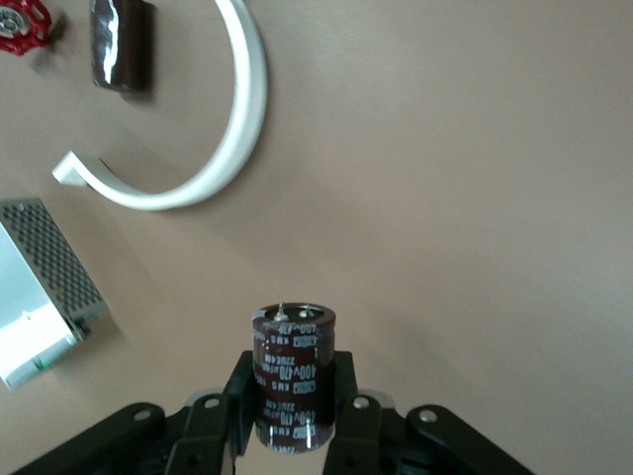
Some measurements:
Please tell me the depth of the point at 416,87 as seen from the camera. Answer in centimeters. 21.9
Judge whether the grey metal box at pixel 40,287 lies more than 12 centimetres away from the camera. True or false? True
Check: the dark brown capacitor at pixel 290,366 nearer than 5.9 centimetres to camera? True or false? False
Find the distance between the point at 551,233 and the camera. Answer in centimeters. 21.4
Estimate the real-world distance between the dark brown capacitor at pixel 290,366 and the grey metal box at pixel 40,287. Answer in centimeters. 25.2
Distance of the point at 423,207 from camera < 10 centimetres? True or false? False
